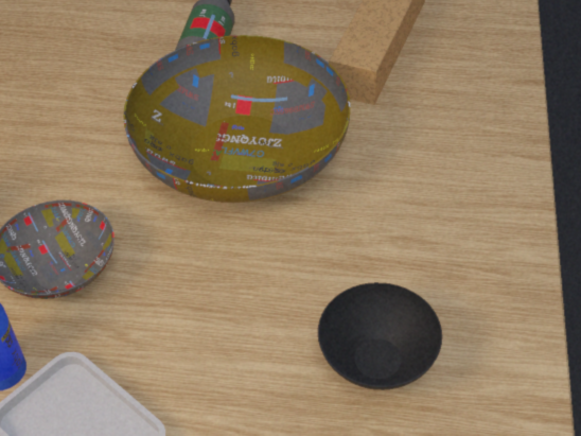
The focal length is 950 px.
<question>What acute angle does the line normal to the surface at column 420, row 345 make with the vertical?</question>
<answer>around 47°</answer>
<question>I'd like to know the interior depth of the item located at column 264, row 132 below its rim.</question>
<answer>around 7 cm</answer>
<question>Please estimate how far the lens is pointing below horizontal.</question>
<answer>around 49°</answer>
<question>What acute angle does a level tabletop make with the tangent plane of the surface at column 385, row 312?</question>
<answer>around 48°</answer>
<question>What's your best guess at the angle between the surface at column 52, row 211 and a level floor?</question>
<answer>around 61°</answer>
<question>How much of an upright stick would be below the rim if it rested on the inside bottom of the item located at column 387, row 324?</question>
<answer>around 4 cm</answer>
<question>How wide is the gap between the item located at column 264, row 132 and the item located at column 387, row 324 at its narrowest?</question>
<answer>around 13 cm</answer>
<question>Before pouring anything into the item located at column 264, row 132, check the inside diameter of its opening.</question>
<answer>around 23 cm</answer>
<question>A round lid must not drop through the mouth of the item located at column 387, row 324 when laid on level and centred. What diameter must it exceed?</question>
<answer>around 11 cm</answer>
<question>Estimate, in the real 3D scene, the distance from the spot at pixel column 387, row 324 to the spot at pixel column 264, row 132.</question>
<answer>around 29 cm</answer>
